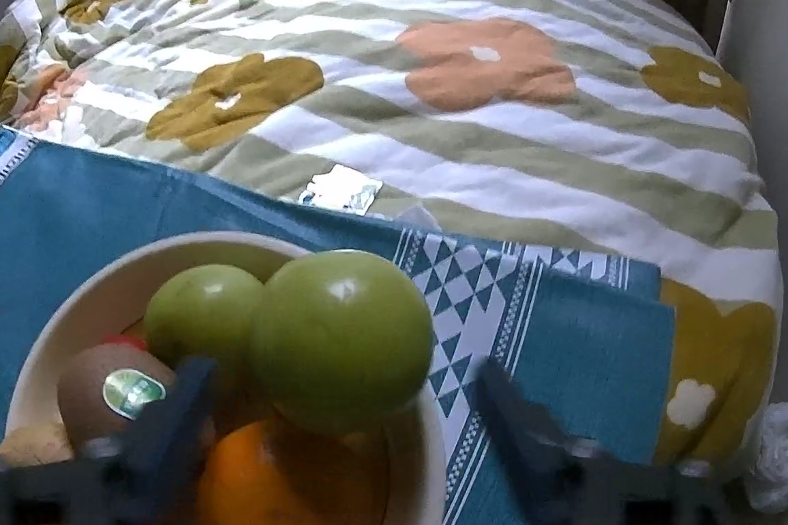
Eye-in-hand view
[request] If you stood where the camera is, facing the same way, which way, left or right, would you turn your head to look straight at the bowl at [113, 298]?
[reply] Left
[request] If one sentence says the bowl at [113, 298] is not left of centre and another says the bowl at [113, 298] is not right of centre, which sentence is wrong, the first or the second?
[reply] The first
